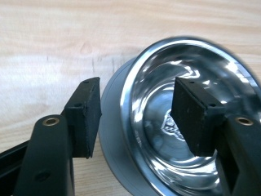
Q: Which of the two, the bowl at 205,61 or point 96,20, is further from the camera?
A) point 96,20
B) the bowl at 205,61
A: A) point 96,20
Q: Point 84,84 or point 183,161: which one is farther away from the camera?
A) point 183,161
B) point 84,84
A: A) point 183,161
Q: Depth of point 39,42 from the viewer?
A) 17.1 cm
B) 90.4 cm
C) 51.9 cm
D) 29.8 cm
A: A) 17.1 cm
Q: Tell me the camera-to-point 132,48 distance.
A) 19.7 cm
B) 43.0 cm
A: A) 19.7 cm
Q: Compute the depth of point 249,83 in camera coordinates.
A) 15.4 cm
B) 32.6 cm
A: A) 15.4 cm
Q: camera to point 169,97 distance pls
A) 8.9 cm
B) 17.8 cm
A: B) 17.8 cm
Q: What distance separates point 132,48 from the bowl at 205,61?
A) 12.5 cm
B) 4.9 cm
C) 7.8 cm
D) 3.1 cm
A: C) 7.8 cm
